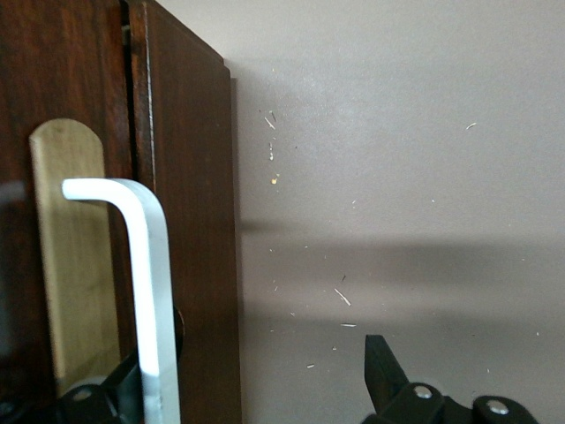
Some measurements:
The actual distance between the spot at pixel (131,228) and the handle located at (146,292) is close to 2.2 centimeters.
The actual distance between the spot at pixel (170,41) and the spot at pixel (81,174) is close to 8.8 centimeters.
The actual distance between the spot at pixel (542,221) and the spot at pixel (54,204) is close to 27.1 centimeters.
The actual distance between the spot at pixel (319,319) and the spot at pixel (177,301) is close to 12.4 centimeters.
